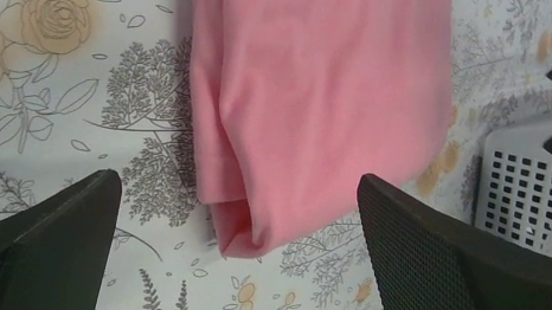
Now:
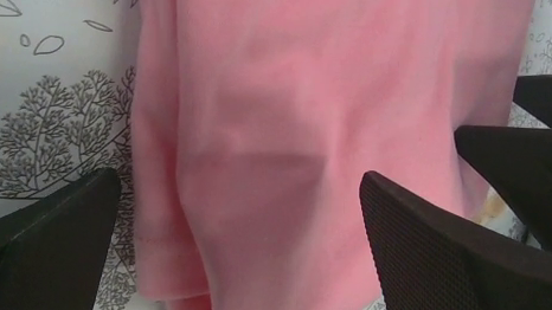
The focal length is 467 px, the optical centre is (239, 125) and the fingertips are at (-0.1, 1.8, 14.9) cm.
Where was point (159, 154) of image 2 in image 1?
[209, 93]
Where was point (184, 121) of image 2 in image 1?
[228, 65]
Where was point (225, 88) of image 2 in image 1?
[252, 41]
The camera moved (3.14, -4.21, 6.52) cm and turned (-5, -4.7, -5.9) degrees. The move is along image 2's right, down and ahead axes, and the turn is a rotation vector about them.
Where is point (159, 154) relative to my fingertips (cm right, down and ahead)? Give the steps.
Match in image 1: (209, 93)
Lens distortion: small
With the camera's turn undone = (209, 93) rotated by (5, 4.7, 5.9) degrees = (253, 51)
Shift in y = 51 - 154 = -103 px
Pixels from centre = 51 - 125 = -74 px
Depth = (focal length × move down - pixels from centre × move ahead) / shift = (467 × (-4.21) - (-74) × 6.52) / (-103) = (-1966.07 - (-482.48)) / (-103) = -1483.59 / (-103) = 14.4 cm
Right of the camera = (x - centre x) × depth / focal length = (159 - 239) × 14.4 / 467 = -2.5 cm
Down from the camera = (y - centre y) × depth / focal length = (154 - 125) × 14.4 / 467 = 0.9 cm
From the fingertips = (right, down, depth) - fingertips = (-2.5, 0.9, 14.4) - (-0.1, 1.8, 14.9) = (-2.4, -0.9, -0.5) cm
Would the fingertips close on that exact spot? maybe
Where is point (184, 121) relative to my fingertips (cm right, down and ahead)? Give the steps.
Match in image 1: (228, 65)
Lens distortion: small
With the camera's turn undone = (228, 65) rotated by (5, 4.7, 5.9) degrees = (275, 24)
Shift in y = 24 - 121 = -97 px
Pixels from centre = 24 - 125 = -101 px
Depth = (focal length × move down - pixels from centre × move ahead) / shift = (467 × (-4.21) - (-101) × 6.52) / (-97) = (-1966.07 - (-658.52)) / (-97) = -1307.55 / (-97) = 13.5 cm
Right of the camera = (x - centre x) × depth / focal length = (184 - 239) × 13.5 / 467 = -1.6 cm
Down from the camera = (y - centre y) × depth / focal length = (121 - 125) × 13.5 / 467 = -0.1 cm
From the fingertips = (right, down, depth) - fingertips = (-1.6, -0.1, 13.5) - (-0.1, 1.8, 14.9) = (-1.5, -1.9, -1.4) cm
Would the fingertips close on that exact spot? no
